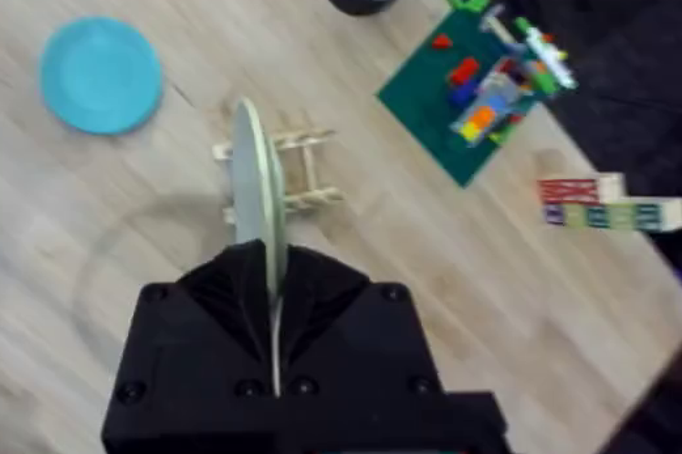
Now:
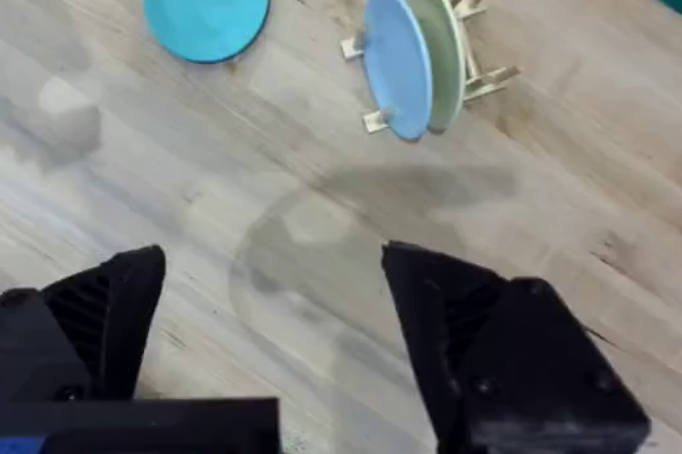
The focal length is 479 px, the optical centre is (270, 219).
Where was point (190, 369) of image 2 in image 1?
[18, 421]
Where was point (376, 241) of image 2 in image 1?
hidden
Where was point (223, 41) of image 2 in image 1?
[110, 119]
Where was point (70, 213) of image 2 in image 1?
out of view
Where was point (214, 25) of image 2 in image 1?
[104, 102]
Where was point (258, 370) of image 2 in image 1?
[90, 425]
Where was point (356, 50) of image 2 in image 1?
[224, 155]
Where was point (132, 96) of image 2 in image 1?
[8, 147]
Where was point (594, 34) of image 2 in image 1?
[397, 178]
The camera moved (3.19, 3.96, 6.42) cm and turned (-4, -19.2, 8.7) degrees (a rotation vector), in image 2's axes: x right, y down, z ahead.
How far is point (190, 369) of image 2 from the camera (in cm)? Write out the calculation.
Match in image 1: (18, 421)
Lens distortion: small
With the camera's turn undone = (18, 421) rotated by (4, 19.2, -8.7) degrees = (227, 385)
Disparity in x = 227 - 190 = 37 px
Pixels from centre = 227 - 270 = -43 px
Depth = (focal length * move right - pixels from centre * move ahead) / disparity = (479 * 3.19 - (-43) * 6.42) / 37 = (1528.01 - (-276.06)) / 37 = 1804.07 / 37 = 48.8 cm
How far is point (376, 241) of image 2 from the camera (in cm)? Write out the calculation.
Match in image 1: hidden, so can't triangulate
Depth ≈ 44.9 cm
